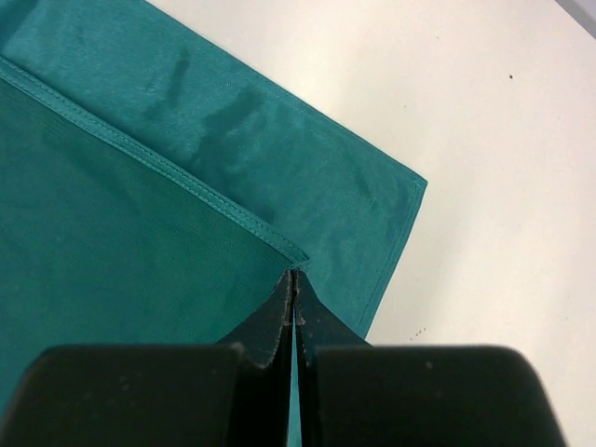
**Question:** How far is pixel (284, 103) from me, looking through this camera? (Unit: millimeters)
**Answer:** approximately 210mm

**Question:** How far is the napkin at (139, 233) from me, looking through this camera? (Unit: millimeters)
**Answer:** approximately 184mm

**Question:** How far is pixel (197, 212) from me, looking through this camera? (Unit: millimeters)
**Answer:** approximately 194mm

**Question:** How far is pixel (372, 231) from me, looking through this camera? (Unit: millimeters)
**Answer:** approximately 231mm

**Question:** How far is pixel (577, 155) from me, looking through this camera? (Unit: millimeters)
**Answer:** approximately 299mm

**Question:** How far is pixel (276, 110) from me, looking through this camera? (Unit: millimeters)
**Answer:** approximately 208mm

